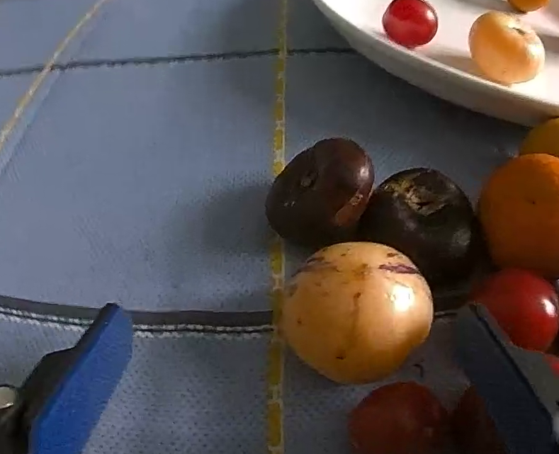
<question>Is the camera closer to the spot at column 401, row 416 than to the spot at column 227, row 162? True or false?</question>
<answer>true</answer>
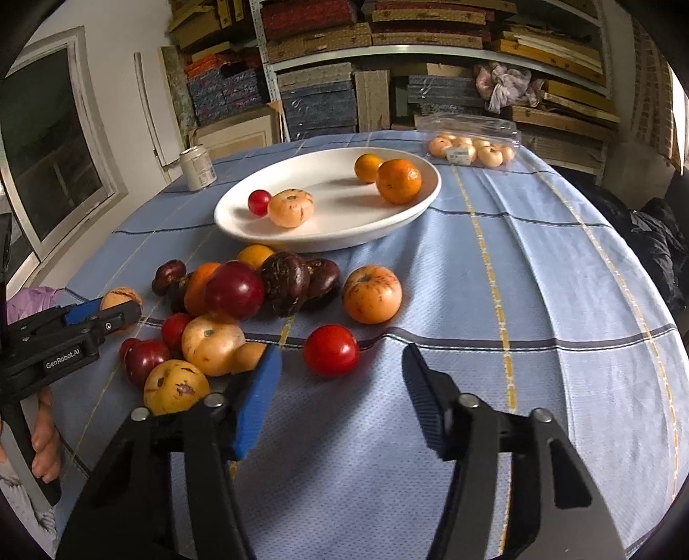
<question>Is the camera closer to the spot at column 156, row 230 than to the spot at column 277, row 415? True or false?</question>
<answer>false</answer>
